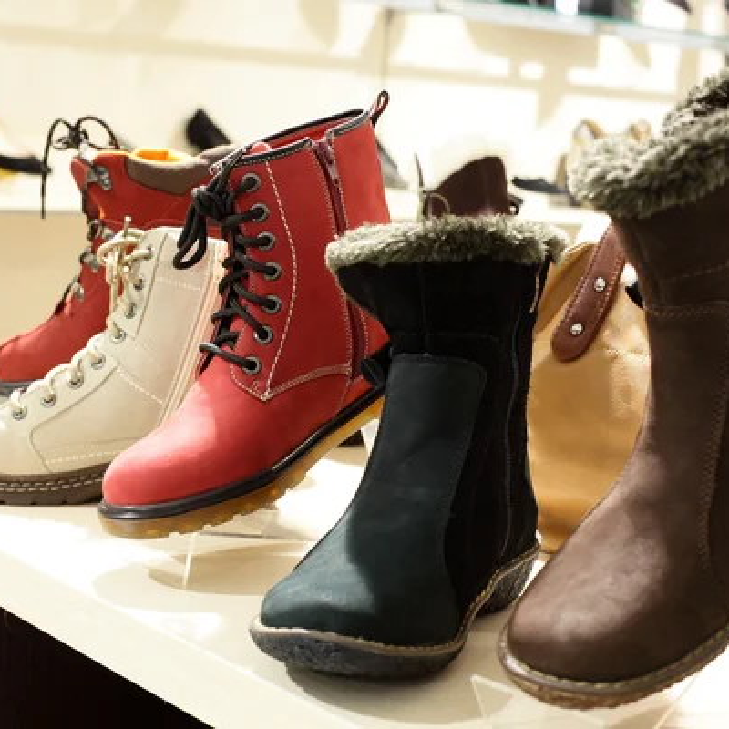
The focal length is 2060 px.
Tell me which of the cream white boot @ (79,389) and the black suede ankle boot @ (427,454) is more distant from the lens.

The cream white boot

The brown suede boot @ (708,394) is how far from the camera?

89.2 centimetres

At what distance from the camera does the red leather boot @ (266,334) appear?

107.8 centimetres

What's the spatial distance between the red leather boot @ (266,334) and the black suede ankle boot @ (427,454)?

16.5 centimetres

